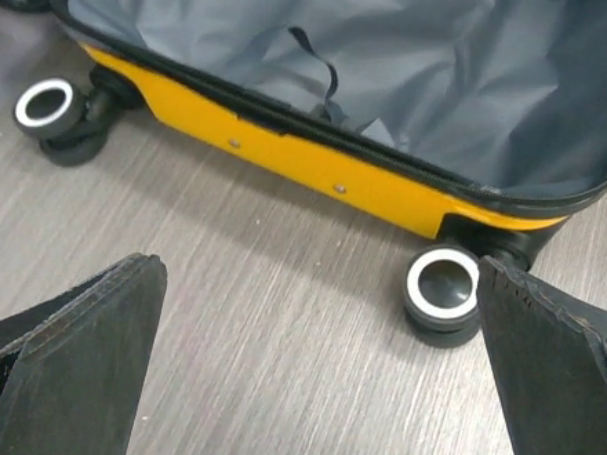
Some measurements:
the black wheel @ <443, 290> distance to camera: 331 mm
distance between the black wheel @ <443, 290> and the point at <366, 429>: 101 mm
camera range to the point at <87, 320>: 105 mm
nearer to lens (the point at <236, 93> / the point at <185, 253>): the point at <236, 93>
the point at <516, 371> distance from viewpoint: 119 mm
